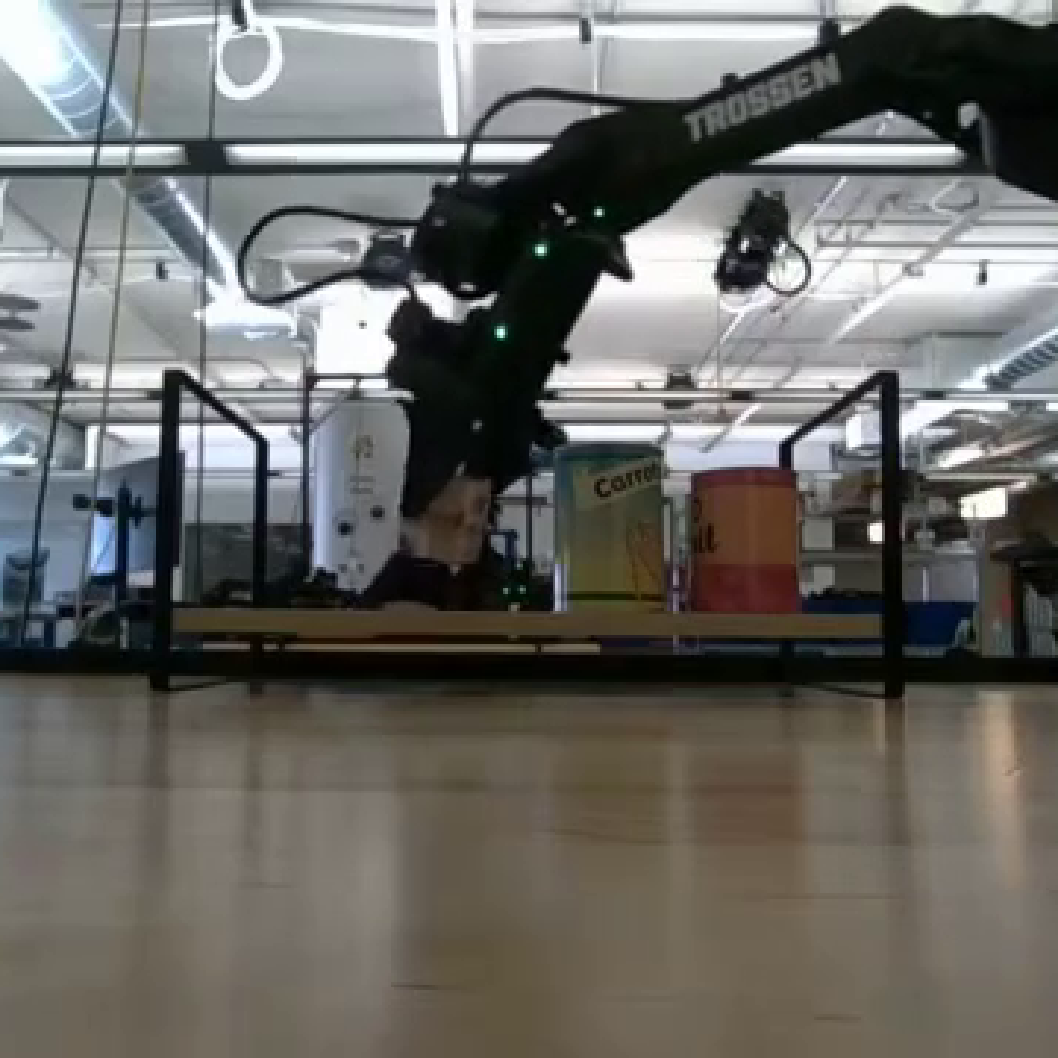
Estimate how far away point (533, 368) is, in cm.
62.9
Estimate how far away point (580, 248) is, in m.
0.614
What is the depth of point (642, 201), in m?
0.617
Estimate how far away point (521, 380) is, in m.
0.628
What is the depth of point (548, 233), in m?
0.618
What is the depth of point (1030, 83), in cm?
47.0
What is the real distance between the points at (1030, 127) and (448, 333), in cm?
34.8
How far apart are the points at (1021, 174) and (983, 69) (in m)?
0.066
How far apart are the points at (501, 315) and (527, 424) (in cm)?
10.4
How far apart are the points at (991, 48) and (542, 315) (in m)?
0.281
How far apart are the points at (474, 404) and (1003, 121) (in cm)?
31.2
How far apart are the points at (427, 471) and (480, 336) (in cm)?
9.7
